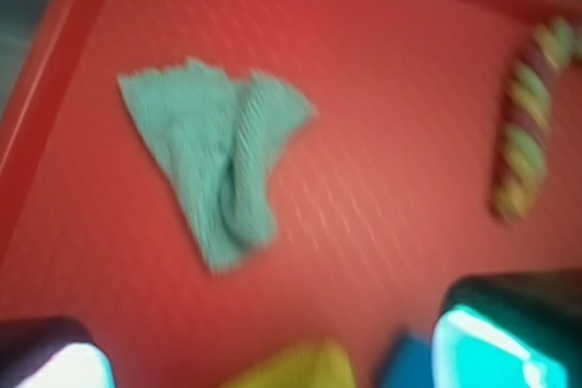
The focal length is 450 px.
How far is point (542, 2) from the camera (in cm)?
21.6
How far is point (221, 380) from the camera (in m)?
0.187
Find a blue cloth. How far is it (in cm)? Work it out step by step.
Pixel: (215, 133)
Opposite edges: (168, 176), (310, 104)
Apparent size = √((310 - 168)² + (176 - 104)²) = 159 px
Actual size ≈ 7.0 cm
Distance = focal length × actual size / apparent size = 450 × 7.0 / 159 = 19.8 cm
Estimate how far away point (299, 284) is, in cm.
19.6
